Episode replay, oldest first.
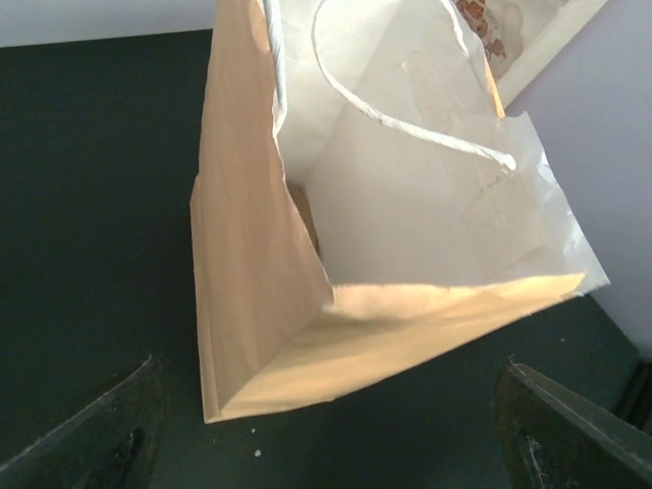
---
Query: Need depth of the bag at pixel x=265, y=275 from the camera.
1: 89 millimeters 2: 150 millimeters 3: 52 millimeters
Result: 2
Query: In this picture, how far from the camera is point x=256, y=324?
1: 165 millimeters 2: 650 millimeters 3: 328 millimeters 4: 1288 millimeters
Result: 1
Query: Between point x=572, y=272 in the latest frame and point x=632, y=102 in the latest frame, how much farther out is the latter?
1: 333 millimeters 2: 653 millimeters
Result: 1
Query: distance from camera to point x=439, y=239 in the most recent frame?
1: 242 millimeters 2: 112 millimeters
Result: 1
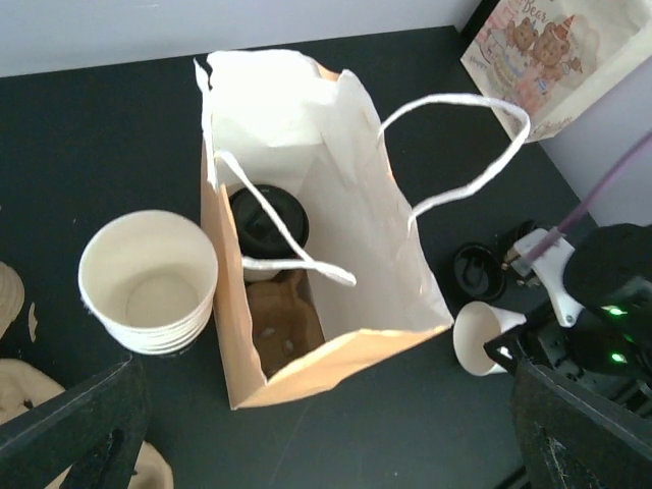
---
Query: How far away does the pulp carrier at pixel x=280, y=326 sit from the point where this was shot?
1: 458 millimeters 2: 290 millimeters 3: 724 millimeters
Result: 1
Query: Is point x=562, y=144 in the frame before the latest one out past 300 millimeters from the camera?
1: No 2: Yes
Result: 2
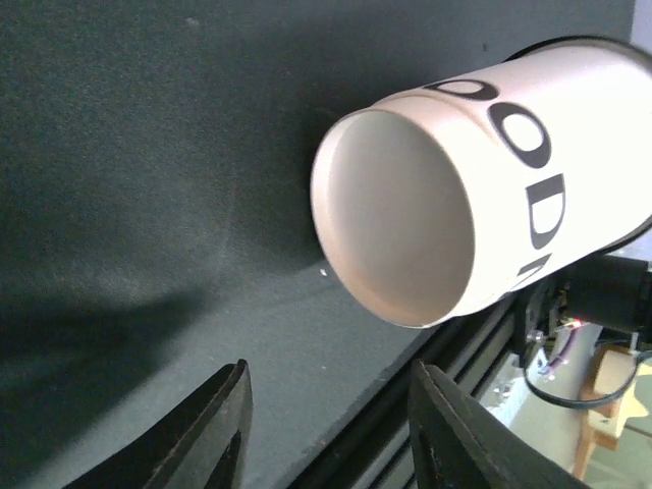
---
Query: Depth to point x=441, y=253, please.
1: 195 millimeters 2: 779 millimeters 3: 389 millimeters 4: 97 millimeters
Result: 4
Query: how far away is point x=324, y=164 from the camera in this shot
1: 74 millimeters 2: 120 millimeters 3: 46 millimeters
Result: 2
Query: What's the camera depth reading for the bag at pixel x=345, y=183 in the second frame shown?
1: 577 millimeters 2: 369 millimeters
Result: 2
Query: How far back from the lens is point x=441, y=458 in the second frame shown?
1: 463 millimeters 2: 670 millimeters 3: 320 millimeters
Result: 1
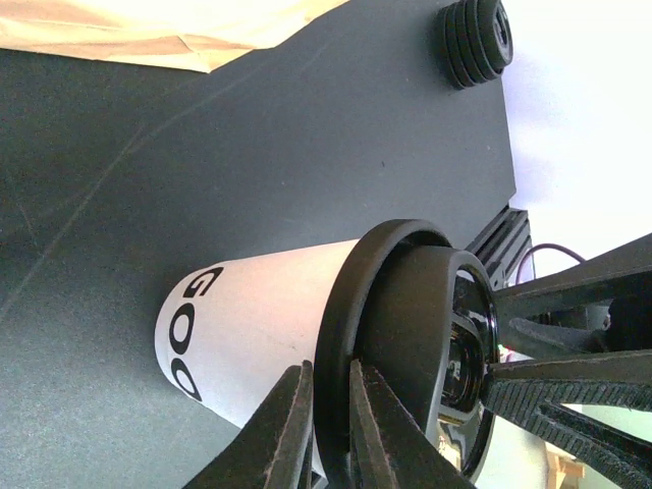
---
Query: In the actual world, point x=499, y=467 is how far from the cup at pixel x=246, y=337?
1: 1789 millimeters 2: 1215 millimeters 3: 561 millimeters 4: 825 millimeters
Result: 3
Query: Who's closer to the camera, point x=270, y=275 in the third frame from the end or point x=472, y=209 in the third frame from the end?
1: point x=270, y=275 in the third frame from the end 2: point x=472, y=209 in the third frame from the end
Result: 1
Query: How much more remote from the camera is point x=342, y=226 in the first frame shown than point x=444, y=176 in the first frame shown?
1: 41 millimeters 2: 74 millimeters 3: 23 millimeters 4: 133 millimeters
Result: 4
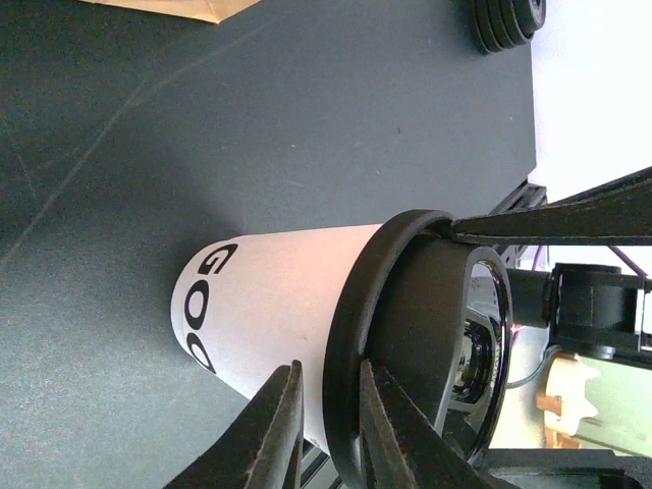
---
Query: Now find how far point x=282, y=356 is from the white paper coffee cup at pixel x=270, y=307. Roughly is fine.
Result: 16 millimeters
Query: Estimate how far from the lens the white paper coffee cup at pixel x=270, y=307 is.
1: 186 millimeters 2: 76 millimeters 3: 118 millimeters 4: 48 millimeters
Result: 3
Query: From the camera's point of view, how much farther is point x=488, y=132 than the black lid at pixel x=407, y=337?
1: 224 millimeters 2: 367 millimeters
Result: 2
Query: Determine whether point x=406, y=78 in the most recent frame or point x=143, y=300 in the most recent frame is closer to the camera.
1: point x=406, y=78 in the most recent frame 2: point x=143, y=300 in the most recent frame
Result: 2
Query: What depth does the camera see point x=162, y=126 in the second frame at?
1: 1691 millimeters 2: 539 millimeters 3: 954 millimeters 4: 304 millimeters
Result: 2
